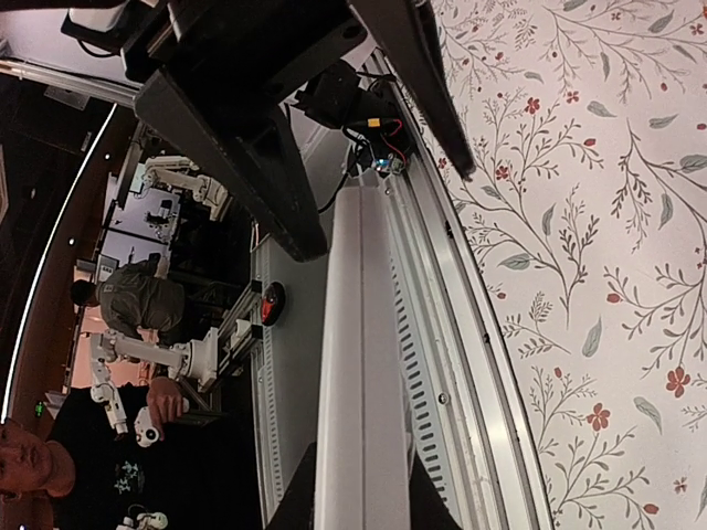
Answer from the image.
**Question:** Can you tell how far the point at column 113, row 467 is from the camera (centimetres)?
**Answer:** around 68.2 cm

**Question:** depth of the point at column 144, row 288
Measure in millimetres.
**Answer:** around 2628 mm

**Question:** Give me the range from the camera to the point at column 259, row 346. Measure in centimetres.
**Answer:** around 76.6 cm

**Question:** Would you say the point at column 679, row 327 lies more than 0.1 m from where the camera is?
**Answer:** yes

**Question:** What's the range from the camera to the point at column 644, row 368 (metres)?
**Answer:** around 0.196 m

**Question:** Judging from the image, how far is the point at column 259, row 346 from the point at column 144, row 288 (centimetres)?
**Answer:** around 235.5 cm

